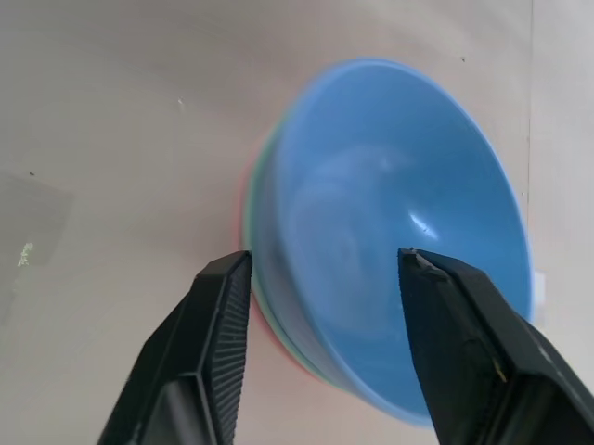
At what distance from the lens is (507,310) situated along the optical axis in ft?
0.213

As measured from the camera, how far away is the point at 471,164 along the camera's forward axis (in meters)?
0.174

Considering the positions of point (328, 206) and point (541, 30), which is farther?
point (541, 30)

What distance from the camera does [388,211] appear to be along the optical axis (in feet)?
0.590

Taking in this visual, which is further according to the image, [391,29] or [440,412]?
[391,29]

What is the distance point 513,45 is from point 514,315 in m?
0.445

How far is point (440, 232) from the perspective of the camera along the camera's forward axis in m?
0.183

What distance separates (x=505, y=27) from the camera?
395 millimetres

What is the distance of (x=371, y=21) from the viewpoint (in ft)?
0.916

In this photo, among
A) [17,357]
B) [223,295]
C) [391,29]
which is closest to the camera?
[223,295]

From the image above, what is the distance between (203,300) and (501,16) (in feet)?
1.544

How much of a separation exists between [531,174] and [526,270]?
0.260 m

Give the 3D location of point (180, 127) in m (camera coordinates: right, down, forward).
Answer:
(-0.059, -0.050, 0.192)

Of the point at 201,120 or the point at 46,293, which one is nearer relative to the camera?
the point at 46,293

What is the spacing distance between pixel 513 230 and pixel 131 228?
0.595 ft

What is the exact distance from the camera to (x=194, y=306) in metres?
0.069

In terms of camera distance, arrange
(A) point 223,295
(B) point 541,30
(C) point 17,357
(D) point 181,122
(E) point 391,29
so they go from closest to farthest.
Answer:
1. (A) point 223,295
2. (C) point 17,357
3. (D) point 181,122
4. (E) point 391,29
5. (B) point 541,30

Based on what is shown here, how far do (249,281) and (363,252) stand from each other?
0.093 m

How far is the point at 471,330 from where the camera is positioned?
63 mm

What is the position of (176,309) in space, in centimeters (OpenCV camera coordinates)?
(-2.2, 1.6, 6.9)

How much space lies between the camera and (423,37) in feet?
1.017

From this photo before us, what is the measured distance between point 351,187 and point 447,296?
0.357 ft

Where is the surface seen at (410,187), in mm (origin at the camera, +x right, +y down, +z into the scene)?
(59, -17, 180)
